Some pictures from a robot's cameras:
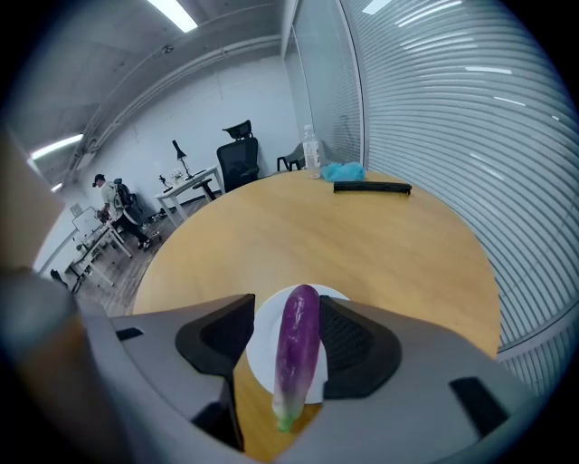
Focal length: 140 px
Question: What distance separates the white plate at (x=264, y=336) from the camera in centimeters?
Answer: The white plate at (x=264, y=336) sits about 15.7 cm away.

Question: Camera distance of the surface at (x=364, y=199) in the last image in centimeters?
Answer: I'd say 39.0 cm.

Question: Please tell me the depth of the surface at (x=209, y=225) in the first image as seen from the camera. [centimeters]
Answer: I'd estimate 44.4 cm.

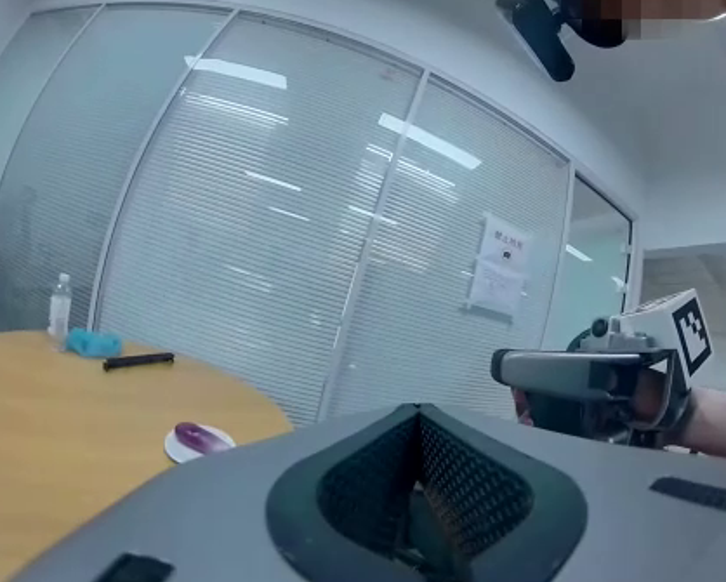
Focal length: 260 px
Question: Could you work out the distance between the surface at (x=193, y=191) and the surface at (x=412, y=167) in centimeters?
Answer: Around 95.7 cm.

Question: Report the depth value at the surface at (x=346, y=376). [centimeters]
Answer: Close to 111.4 cm.

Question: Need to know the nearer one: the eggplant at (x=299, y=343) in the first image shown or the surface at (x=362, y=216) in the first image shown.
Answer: The eggplant at (x=299, y=343) in the first image shown is nearer.

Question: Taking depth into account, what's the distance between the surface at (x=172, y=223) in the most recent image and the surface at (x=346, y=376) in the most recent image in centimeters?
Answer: Somewhere around 96.4 cm.

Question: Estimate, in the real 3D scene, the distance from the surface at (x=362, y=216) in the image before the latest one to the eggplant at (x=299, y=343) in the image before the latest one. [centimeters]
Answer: roughly 31.6 cm

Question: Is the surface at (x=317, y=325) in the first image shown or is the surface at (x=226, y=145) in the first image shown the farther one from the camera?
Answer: The surface at (x=226, y=145) in the first image shown, by depth.

